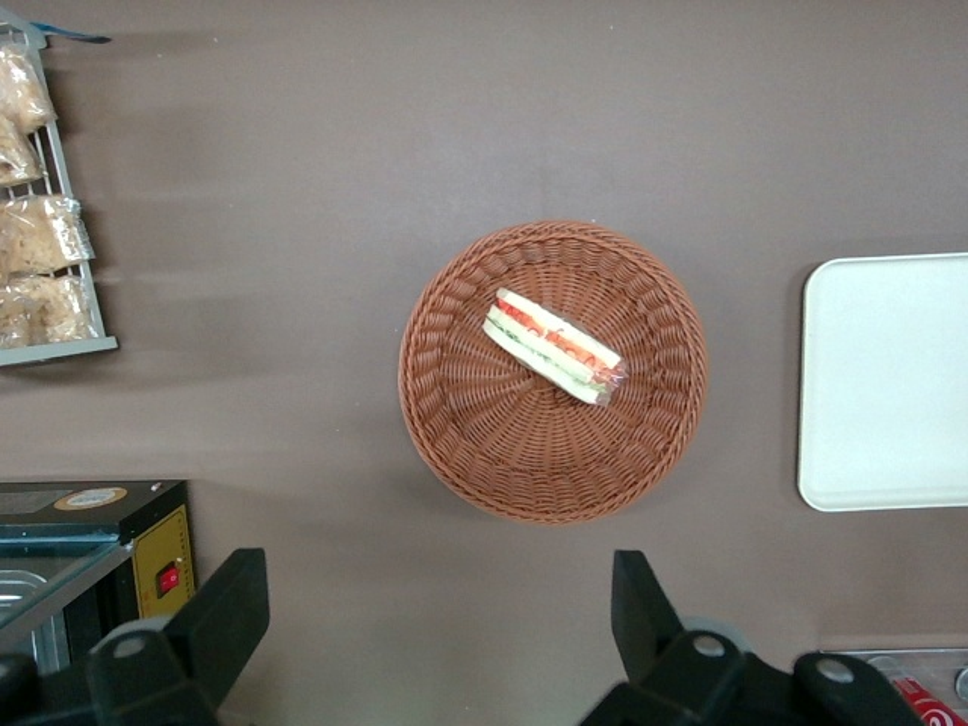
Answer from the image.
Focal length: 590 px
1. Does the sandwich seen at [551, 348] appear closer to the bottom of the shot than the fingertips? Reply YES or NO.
NO
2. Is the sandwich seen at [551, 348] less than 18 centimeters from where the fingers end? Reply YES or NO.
NO
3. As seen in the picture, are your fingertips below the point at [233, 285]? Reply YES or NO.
YES
